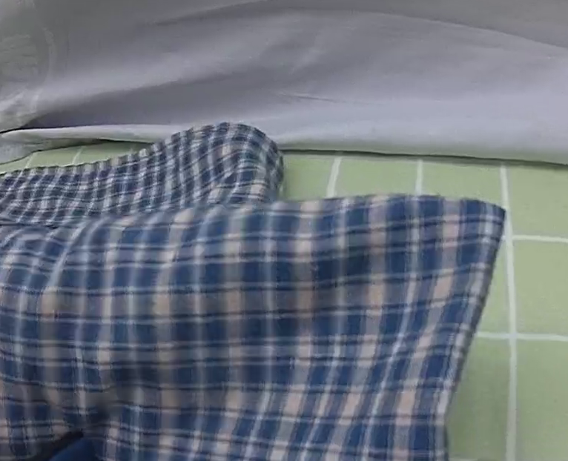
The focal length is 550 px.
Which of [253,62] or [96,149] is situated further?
[96,149]

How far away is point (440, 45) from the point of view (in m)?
0.244

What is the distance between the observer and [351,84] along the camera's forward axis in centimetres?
26.2

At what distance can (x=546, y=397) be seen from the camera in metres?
0.154

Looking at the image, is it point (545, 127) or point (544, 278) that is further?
point (545, 127)

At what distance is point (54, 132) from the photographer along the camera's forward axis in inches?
11.97

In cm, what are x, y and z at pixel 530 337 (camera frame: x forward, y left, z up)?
(17.1, -8.4, -3.4)

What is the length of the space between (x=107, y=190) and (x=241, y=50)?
0.317 ft

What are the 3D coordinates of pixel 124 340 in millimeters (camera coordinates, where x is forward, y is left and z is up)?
(119, 36, -24)

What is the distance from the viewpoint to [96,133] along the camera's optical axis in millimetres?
296

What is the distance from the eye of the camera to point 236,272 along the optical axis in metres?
0.117

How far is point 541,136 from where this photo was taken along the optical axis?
0.736 ft

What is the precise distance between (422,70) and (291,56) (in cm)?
6.3

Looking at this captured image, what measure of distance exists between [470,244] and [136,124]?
8.84 inches

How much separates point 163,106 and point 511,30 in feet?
0.589

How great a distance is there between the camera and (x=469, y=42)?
0.239 m

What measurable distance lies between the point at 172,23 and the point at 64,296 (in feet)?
0.626

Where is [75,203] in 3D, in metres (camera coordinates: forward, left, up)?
(0.265, 0.104, 0.015)

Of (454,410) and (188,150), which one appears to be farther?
(188,150)

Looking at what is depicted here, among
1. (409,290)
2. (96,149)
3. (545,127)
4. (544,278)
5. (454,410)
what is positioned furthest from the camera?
(96,149)

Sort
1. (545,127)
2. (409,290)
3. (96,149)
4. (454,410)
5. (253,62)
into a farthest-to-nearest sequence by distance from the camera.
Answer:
(96,149), (253,62), (545,127), (454,410), (409,290)

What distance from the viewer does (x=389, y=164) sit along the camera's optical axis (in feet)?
0.805

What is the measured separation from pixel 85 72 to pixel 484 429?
0.876 feet
